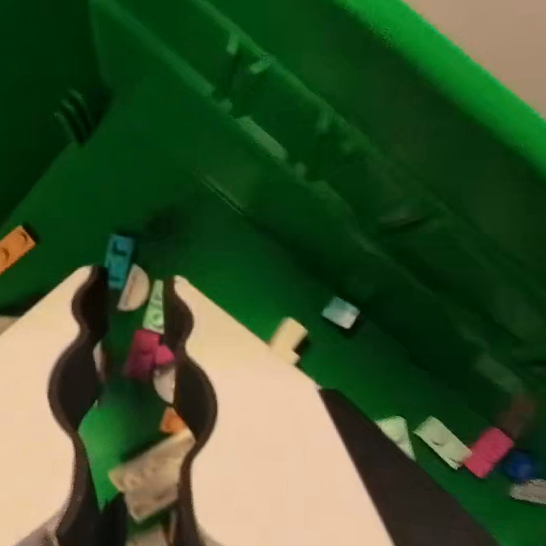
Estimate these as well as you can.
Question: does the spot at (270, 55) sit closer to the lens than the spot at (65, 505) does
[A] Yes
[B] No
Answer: B

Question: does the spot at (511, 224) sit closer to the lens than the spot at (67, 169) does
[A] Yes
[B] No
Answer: A

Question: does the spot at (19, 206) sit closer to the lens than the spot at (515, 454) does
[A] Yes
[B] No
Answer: A

